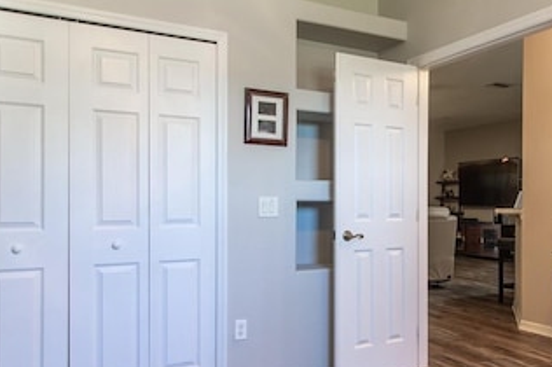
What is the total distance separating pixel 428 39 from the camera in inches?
137

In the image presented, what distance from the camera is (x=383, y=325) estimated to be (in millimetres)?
3288

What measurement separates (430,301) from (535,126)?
2.25 metres

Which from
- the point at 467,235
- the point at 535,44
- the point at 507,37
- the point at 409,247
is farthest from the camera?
the point at 467,235

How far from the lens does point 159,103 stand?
2.98 meters

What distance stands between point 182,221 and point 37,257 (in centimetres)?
72

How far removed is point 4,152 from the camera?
2673 mm

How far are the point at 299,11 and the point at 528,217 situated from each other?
2792 millimetres

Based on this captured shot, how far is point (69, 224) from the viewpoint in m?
2.76

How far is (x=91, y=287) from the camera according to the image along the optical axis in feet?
9.14

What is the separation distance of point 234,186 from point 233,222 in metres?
0.21

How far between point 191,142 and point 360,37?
149 centimetres

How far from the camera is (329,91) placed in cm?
369

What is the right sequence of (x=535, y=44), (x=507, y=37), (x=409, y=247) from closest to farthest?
1. (x=507, y=37)
2. (x=409, y=247)
3. (x=535, y=44)

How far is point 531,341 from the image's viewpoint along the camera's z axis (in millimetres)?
3968

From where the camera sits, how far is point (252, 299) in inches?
123

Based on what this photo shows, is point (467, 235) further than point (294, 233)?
Yes

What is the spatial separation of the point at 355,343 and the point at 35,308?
176cm

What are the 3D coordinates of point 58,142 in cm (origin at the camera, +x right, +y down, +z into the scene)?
(-104, -19, 276)

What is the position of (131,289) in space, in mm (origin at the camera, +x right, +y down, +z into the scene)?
(-741, 561, 2864)

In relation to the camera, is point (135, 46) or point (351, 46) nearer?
point (135, 46)

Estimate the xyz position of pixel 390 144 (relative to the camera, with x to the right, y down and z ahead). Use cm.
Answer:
(75, -25, 339)

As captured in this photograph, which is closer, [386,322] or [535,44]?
[386,322]
